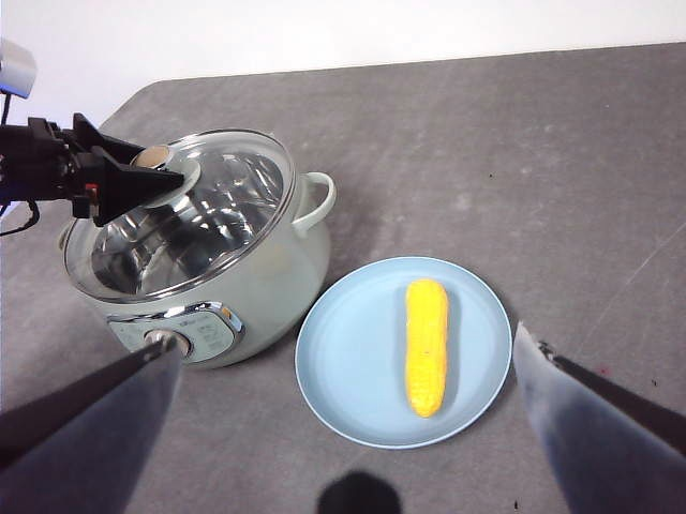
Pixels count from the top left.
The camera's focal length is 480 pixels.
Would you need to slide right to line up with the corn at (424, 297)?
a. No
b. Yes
b. Yes
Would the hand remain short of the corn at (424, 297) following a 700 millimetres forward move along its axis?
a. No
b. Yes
a. No
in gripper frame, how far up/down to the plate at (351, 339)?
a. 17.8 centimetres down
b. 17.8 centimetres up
a. 17.8 centimetres down
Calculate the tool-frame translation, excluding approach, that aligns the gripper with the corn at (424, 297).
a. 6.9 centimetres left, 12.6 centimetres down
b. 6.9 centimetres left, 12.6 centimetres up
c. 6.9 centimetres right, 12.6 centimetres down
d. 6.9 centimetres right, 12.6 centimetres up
c. 6.9 centimetres right, 12.6 centimetres down
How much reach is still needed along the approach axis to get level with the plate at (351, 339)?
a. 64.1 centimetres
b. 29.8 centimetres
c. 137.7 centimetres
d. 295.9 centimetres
b. 29.8 centimetres
